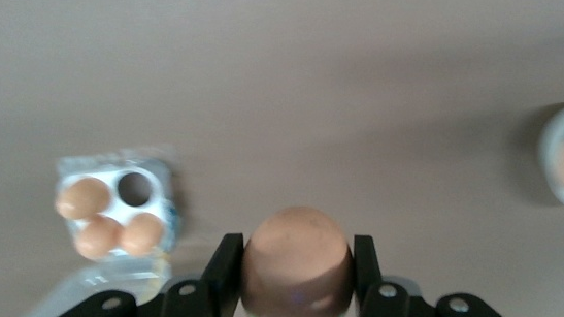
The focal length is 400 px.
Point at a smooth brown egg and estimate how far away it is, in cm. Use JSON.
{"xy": [98, 239], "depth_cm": 38.0}
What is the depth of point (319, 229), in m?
0.152
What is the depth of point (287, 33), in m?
0.392
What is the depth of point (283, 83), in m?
0.405
